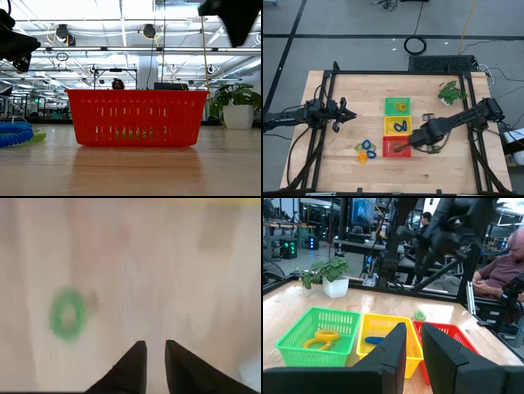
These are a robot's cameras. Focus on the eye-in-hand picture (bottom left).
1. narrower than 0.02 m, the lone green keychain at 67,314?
No
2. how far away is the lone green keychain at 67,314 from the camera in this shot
24.6 cm
